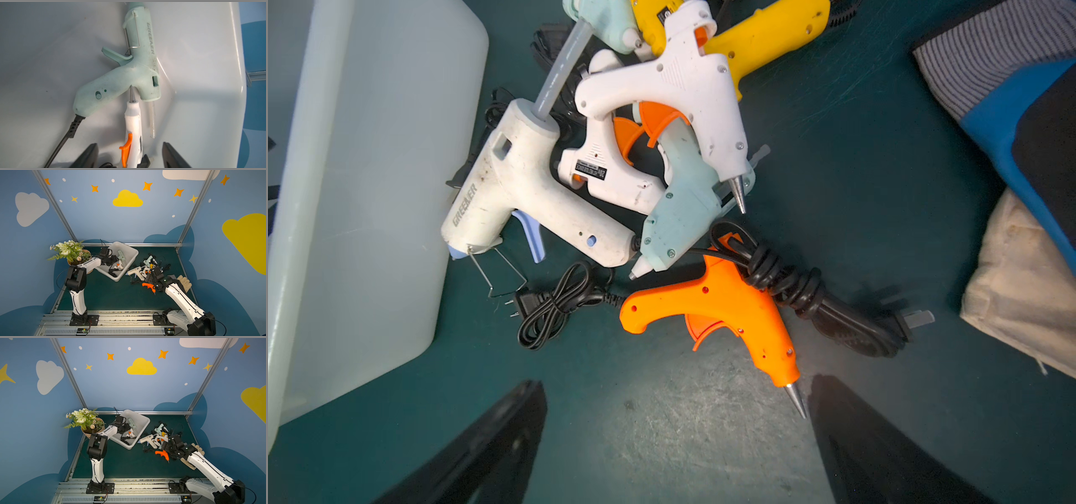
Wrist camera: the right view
Which way is the orange glue gun @ 719,306 from the fingertips, left or right, and how far?
Answer:
right 1.3 in
Along the tool's pointing axis, how far past the tip is the orange glue gun @ 719,306?
Answer:
about 4.0 in
